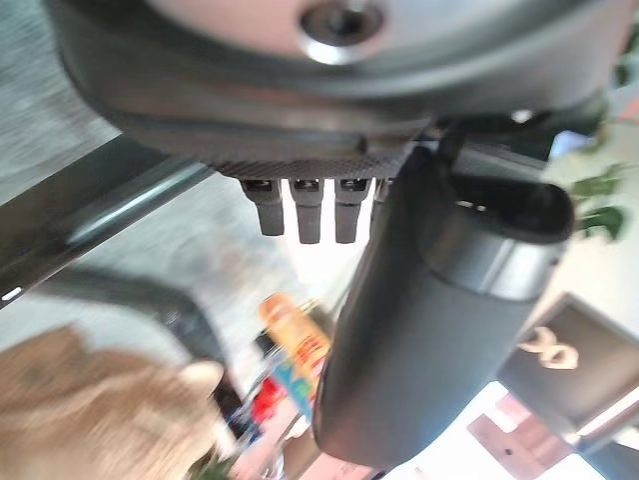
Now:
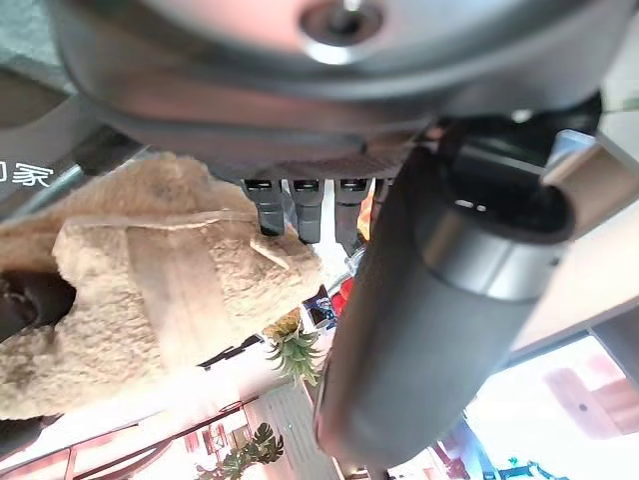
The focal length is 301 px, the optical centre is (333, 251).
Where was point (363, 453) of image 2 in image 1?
on the gripper
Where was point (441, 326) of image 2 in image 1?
on the gripper
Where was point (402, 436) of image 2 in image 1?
on the gripper
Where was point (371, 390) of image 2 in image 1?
on the gripper
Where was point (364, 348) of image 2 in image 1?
on the gripper
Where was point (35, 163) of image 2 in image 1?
out of view
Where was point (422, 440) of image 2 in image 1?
on the gripper
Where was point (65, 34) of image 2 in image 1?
on the gripper
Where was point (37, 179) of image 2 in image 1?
out of view
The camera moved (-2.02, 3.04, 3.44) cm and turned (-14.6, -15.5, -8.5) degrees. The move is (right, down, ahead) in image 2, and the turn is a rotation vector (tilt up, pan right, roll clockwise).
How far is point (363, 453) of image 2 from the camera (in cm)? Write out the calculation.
Same point in image 1: it moves with the camera, so can't triangulate
Depth ≈ 8.2 cm
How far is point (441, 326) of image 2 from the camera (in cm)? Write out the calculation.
Same point in image 1: it moves with the camera, so can't triangulate
Depth ≈ 5.5 cm
